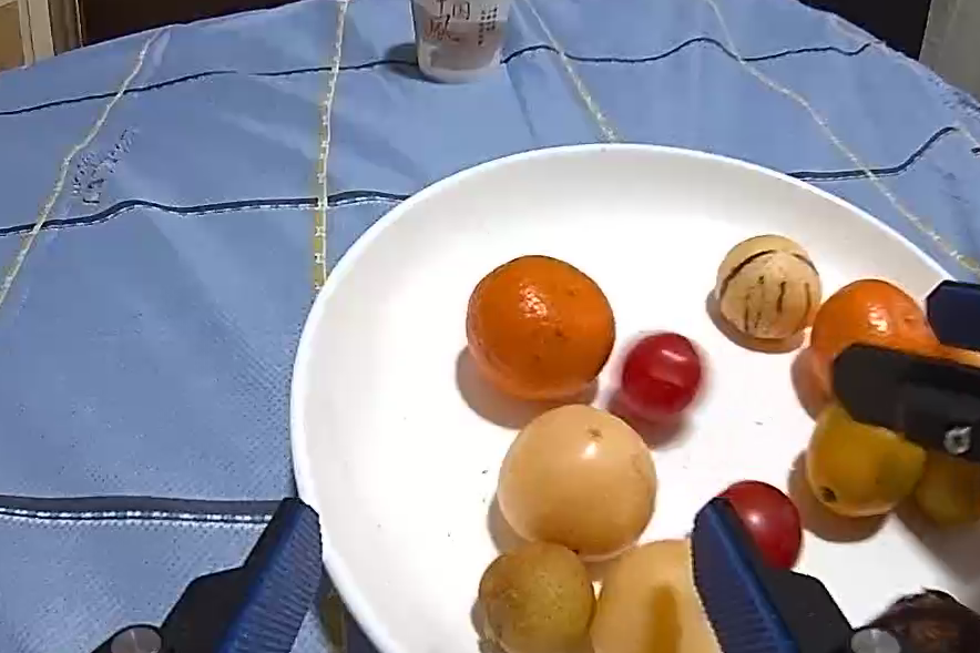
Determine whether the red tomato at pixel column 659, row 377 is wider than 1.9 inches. no
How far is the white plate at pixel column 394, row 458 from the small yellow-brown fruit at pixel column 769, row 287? 5.5 inches
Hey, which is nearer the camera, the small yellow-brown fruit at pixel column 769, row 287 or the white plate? the white plate
